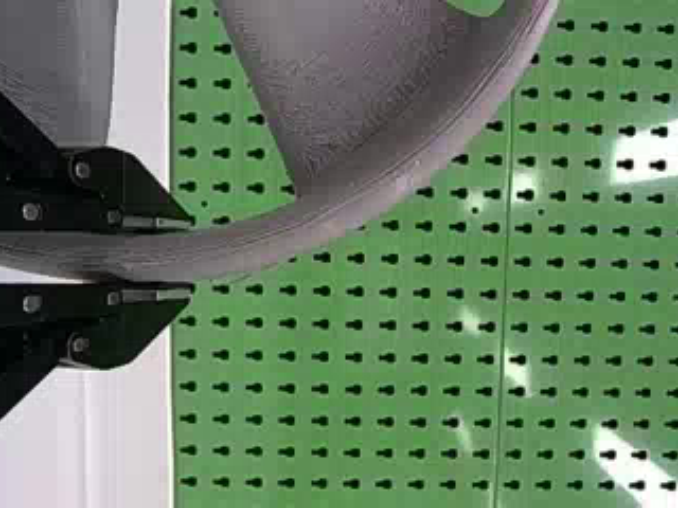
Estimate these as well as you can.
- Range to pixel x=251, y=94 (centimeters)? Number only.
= 67
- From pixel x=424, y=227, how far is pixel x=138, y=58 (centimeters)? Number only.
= 45
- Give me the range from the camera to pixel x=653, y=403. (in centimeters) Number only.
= 65
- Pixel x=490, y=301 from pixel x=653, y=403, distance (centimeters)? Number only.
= 30
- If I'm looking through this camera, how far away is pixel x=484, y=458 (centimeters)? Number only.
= 67
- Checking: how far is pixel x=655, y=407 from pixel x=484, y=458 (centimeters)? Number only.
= 27
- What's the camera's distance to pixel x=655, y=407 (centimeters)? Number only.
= 65
